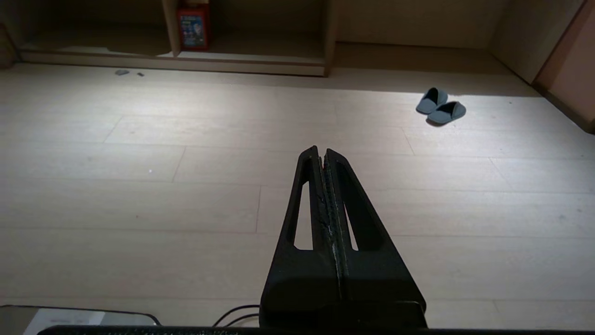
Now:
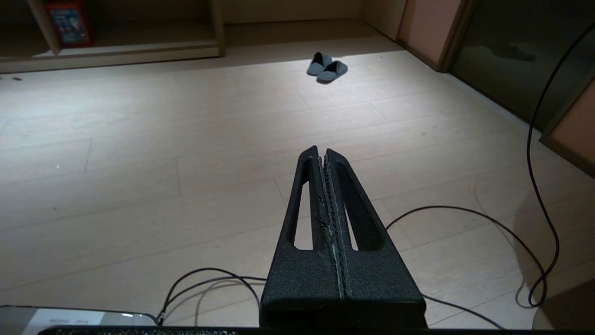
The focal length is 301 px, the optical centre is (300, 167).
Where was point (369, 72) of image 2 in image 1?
[493, 120]
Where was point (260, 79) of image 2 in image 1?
[362, 109]
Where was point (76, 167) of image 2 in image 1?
[165, 175]
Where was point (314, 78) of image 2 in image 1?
[424, 117]
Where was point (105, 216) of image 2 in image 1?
[178, 238]
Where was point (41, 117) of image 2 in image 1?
[149, 115]
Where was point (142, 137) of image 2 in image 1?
[232, 154]
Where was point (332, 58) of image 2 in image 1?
[448, 97]
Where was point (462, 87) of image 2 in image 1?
out of view
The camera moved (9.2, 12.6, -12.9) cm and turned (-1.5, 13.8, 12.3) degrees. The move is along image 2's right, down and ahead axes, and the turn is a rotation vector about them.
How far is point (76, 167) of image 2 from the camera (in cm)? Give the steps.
Match in image 1: (165, 175)
Lens distortion: small
Without the rotation = (165, 175) rotated by (1.5, -13.8, -12.3) degrees = (71, 209)
Shift in y = 209 - 167 = 42 px
Pixels from centre = 209 - 167 = 42 px
Depth = (focal length × move down - pixels from centre × move ahead) / shift = (301 × 12.6 - 42 × (-12.9)) / 42 = (3792.6 - (-541.8)) / 42 = 4334.4 / 42 = 103.2 cm
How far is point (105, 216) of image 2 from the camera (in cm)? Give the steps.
Match in image 1: (178, 238)
Lens distortion: small
Without the rotation = (178, 238) rotated by (1.5, -13.8, -12.3) degrees = (105, 274)
Shift in y = 274 - 216 = 58 px
Pixels from centre = 274 - 167 = 107 px
Depth = (focal length × move down - pixels from centre × move ahead) / shift = (301 × 12.6 - 107 × (-12.9)) / 58 = (3792.6 - (-1380.3)) / 58 = 5172.9 / 58 = 89.2 cm
